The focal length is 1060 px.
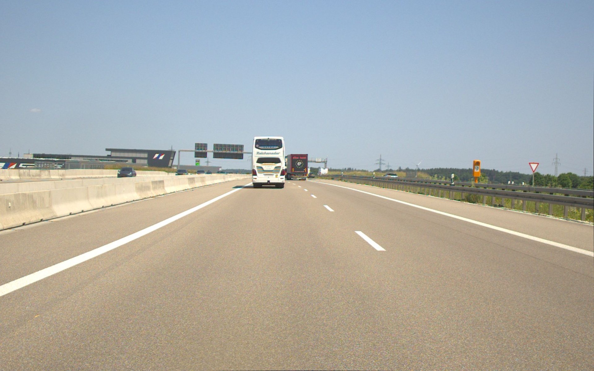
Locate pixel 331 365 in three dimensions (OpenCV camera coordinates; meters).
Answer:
(0.28, 1.42, 8.26)

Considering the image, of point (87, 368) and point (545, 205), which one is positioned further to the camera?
point (545, 205)

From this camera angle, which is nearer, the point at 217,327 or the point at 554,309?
the point at 217,327

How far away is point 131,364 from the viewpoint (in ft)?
27.1

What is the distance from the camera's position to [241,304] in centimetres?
1190

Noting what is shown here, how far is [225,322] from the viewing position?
1049 cm

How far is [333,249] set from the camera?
64.5 ft

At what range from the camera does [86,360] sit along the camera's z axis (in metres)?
8.39

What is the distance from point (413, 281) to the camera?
14.4 metres

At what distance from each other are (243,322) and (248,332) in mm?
570

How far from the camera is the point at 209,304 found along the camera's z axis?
1186 cm

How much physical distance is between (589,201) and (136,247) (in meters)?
17.2

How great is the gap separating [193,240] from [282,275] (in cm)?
747

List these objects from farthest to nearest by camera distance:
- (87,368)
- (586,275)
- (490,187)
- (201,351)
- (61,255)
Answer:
(490,187) > (61,255) > (586,275) > (201,351) > (87,368)

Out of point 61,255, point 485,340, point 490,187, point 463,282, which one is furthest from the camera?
point 490,187

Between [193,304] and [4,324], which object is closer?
[4,324]

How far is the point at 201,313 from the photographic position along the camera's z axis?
11.1 meters

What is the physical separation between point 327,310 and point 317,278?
3342mm

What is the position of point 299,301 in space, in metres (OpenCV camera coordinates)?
(0.05, 1.36, 12.10)

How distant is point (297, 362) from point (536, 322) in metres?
3.26

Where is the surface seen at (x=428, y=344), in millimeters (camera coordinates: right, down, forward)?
(1166, 1413, 9242)

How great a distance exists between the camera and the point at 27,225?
85.5 feet

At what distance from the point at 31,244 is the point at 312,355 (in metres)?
13.0
